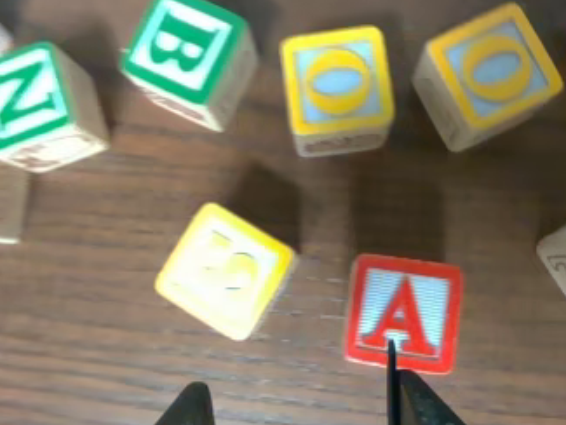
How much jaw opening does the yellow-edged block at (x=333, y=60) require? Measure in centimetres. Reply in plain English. I'd say 3.0 centimeters.
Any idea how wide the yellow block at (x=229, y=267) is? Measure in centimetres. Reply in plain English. About 3.1 centimeters, judging by the image.
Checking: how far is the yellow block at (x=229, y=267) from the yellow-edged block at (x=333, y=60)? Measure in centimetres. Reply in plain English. About 6.7 centimeters apart.
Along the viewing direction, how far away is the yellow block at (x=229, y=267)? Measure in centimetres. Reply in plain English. About 15.9 centimeters from the camera.
